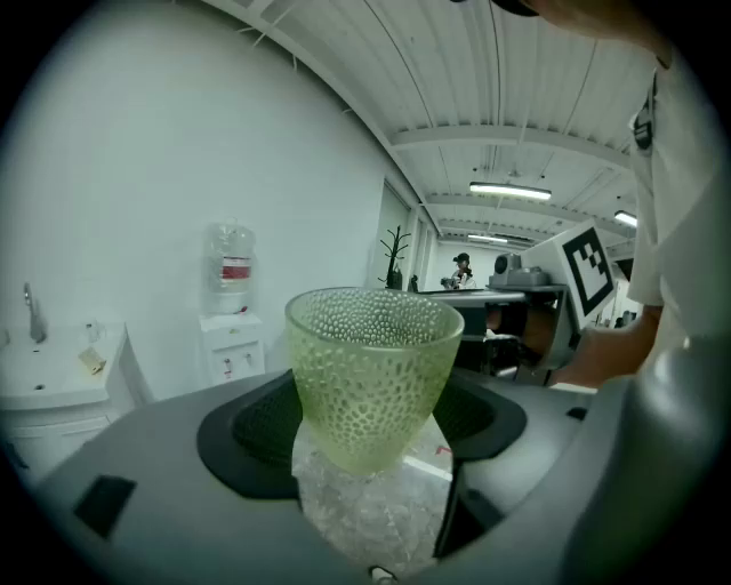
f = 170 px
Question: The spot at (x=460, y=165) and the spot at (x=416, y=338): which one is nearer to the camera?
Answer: The spot at (x=416, y=338).

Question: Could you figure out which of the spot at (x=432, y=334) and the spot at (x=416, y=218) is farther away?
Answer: The spot at (x=416, y=218).

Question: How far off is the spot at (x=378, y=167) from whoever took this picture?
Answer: 1.92 m.

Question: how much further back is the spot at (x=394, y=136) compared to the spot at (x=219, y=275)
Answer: 1.04 m.

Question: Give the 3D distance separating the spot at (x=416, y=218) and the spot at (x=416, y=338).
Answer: 3.93 m.

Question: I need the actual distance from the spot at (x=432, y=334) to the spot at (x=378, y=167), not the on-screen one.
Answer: 2.43 m.

